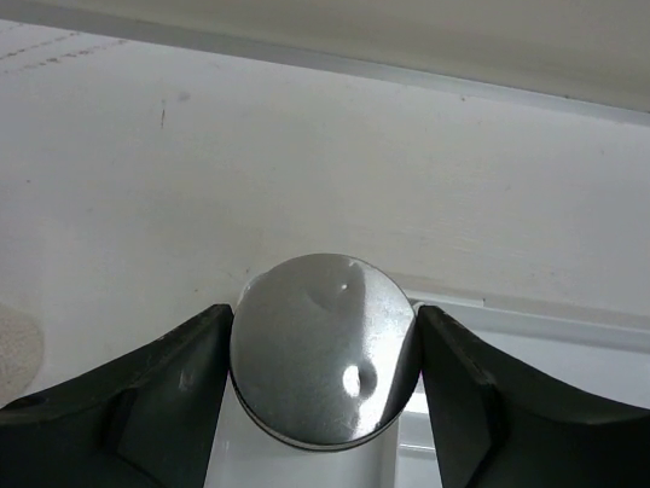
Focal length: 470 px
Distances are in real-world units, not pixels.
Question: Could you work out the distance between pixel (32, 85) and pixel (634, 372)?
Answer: 18 inches

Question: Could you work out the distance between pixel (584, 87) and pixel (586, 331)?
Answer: 8 inches

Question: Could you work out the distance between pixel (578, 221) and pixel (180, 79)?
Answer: 12 inches

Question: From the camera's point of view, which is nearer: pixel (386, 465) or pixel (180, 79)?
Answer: pixel (386, 465)

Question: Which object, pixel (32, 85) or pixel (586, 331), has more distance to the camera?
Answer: pixel (32, 85)

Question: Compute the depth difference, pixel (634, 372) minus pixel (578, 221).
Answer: -2 inches

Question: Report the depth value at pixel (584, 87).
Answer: 15 inches

